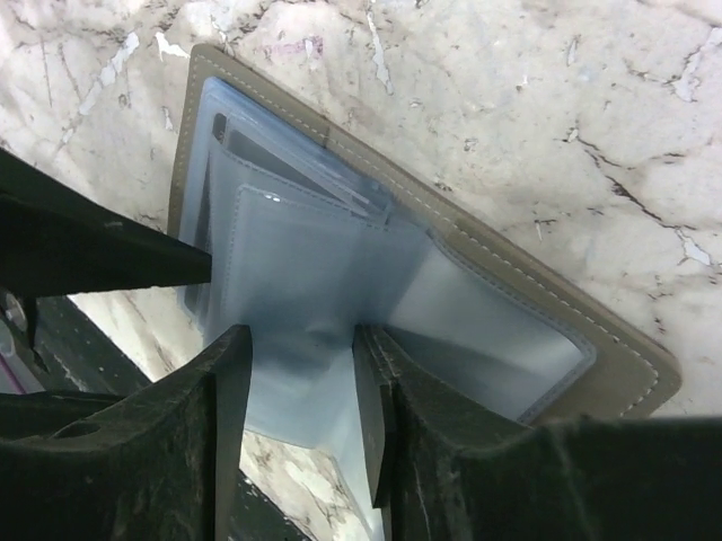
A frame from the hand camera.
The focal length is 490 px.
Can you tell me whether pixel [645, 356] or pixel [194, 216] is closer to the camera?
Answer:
Pixel [645, 356]
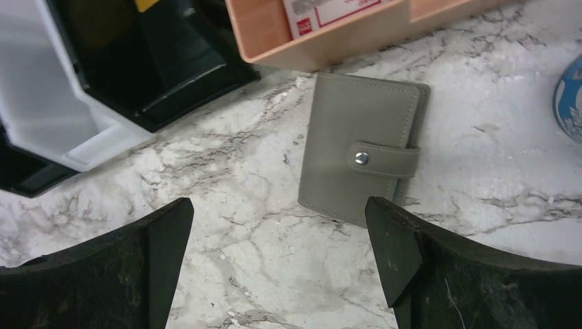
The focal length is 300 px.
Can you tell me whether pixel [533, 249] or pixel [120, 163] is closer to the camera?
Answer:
Pixel [533, 249]
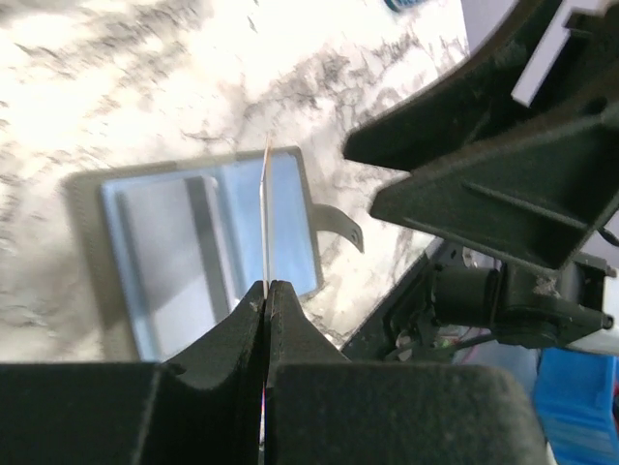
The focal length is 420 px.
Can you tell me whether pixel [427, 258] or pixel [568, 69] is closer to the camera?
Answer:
Pixel [568, 69]
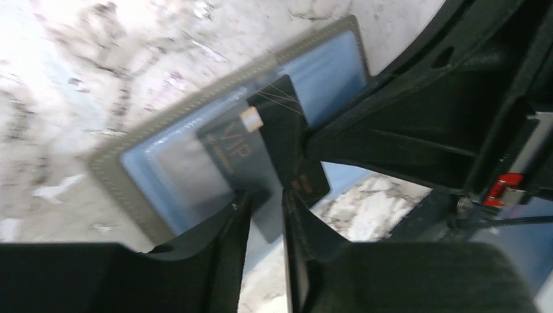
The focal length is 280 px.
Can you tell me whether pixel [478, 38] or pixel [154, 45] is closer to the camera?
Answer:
Pixel [478, 38]
